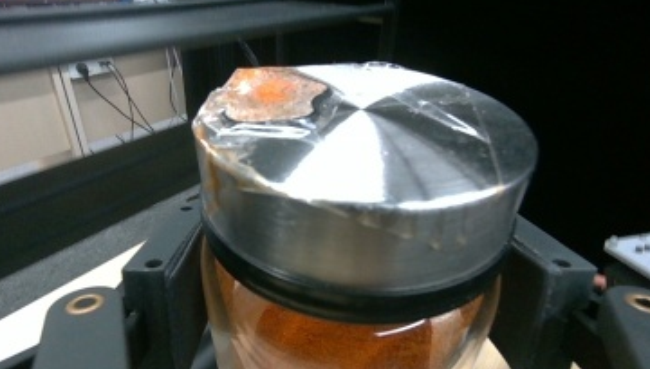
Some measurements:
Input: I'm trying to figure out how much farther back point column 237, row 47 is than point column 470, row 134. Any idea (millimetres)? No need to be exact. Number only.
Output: 1280
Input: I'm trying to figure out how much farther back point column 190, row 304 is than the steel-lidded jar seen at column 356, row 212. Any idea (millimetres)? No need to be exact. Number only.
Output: 24
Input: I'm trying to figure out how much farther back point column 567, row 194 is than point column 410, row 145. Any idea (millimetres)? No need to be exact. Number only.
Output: 986
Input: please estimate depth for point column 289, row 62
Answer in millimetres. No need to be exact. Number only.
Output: 1376
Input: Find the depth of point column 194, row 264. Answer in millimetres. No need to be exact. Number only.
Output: 79
